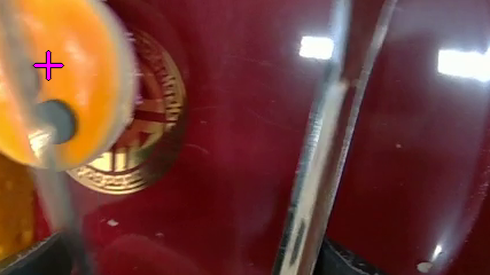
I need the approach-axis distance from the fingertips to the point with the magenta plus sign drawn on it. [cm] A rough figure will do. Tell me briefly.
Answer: It's 5 centimeters.
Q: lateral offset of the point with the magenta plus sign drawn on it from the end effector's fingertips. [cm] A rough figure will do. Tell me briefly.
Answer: 5 centimeters to the left, more or less.
